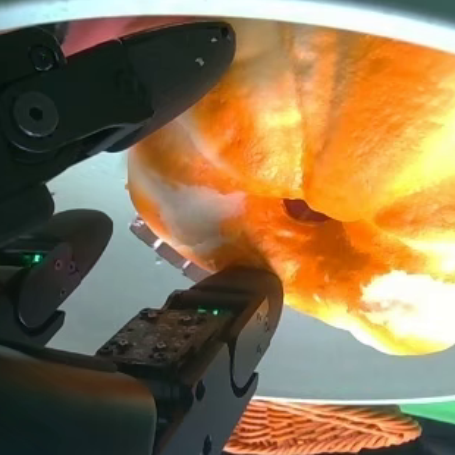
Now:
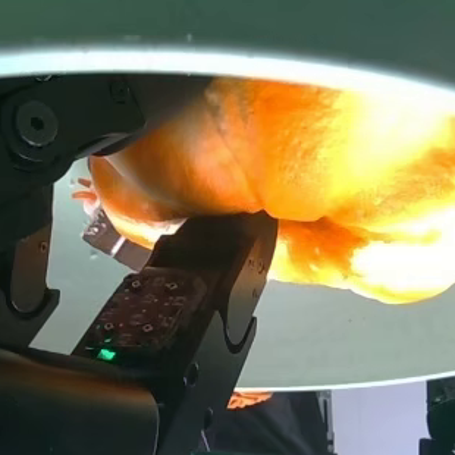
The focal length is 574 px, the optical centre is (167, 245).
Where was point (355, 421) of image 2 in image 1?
out of view
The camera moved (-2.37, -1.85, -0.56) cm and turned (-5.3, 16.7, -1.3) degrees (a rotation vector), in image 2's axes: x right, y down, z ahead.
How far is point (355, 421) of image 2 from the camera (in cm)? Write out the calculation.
In image 1: out of view, so can't triangulate
Depth ≈ 262.1 cm
